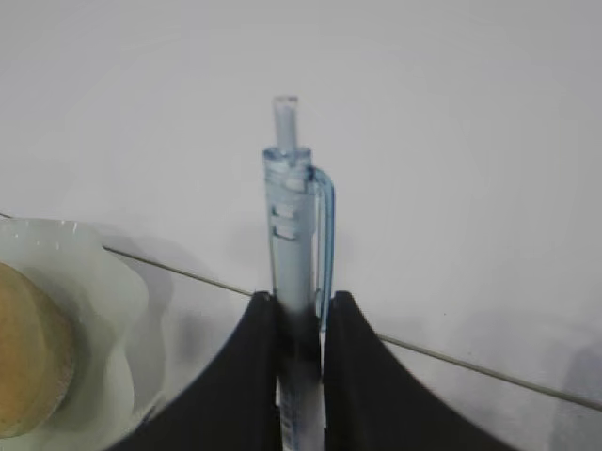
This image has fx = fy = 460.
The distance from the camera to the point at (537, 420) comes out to 270 mm.
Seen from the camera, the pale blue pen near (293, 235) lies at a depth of 104 mm.
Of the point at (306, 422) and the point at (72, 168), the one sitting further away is the point at (72, 168).
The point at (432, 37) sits 524 mm from the camera.
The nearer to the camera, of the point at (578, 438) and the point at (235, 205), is the point at (578, 438).
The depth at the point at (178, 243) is 370 mm.
